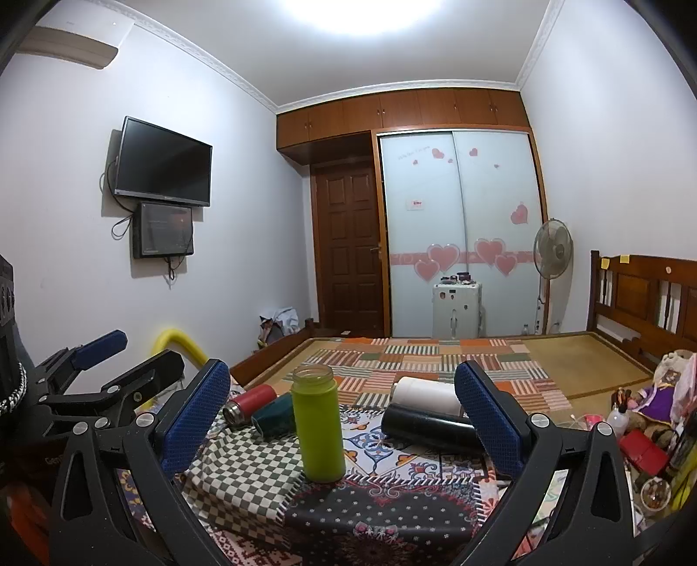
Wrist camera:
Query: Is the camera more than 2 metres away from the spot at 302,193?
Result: yes
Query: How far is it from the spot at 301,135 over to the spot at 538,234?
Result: 2.31 metres
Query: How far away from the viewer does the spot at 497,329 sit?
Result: 2.09 metres
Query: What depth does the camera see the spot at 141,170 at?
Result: 0.99 metres
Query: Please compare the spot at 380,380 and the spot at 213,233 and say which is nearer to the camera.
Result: the spot at 380,380
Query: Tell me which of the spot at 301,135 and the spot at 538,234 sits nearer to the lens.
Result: the spot at 538,234
